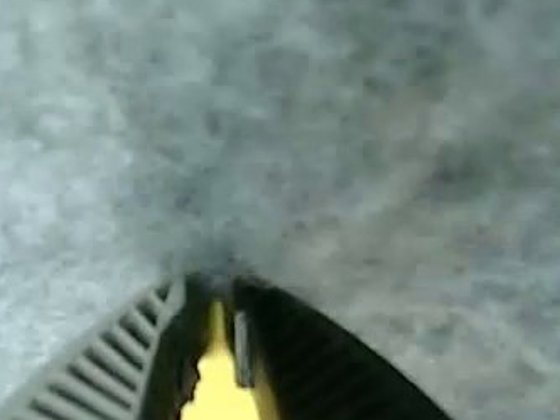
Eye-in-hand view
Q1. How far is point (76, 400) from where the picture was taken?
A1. 9.2 centimeters, roughly.

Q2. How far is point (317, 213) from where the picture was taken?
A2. 9.7 centimeters, roughly.

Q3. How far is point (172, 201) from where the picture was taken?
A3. 9.8 centimeters, roughly.

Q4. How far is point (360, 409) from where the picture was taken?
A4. 9.1 centimeters, roughly.

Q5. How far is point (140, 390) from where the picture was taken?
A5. 9.3 centimeters, roughly.

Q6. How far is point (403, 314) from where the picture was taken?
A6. 11.4 centimeters, roughly.

